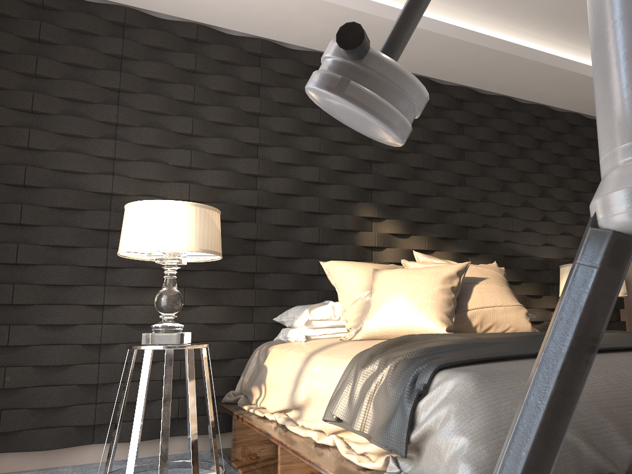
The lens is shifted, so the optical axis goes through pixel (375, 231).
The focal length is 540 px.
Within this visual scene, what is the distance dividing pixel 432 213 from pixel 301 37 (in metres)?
1.48

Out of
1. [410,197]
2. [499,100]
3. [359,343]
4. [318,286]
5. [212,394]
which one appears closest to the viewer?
[359,343]

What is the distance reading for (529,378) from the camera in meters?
0.27

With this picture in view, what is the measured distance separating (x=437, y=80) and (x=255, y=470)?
3.01m

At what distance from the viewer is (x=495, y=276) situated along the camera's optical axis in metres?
2.88

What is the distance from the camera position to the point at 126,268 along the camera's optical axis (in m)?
2.93

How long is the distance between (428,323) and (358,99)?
86.1 inches

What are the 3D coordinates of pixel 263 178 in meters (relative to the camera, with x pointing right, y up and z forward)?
(-0.69, 0.33, 3.37)

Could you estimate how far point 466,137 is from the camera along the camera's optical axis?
4.12 m

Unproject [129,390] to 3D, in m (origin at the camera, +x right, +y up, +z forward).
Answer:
(-1.28, -0.82, 2.82)

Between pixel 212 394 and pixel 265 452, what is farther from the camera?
pixel 212 394

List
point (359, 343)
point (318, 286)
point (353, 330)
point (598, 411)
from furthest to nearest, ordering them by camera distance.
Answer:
point (318, 286) > point (353, 330) > point (359, 343) > point (598, 411)

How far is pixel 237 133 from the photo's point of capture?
3326mm

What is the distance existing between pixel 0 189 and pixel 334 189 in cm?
181

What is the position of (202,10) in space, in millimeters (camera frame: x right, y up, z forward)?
(-1009, 1289, 3170)

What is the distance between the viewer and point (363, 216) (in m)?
3.63

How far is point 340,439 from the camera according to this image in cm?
185

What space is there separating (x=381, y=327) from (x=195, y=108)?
70.0 inches

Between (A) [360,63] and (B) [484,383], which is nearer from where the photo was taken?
(A) [360,63]

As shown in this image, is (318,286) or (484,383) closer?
(484,383)

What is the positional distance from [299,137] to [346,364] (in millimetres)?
1880

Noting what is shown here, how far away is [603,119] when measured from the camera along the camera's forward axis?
27 centimetres

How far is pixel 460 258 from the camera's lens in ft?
13.0
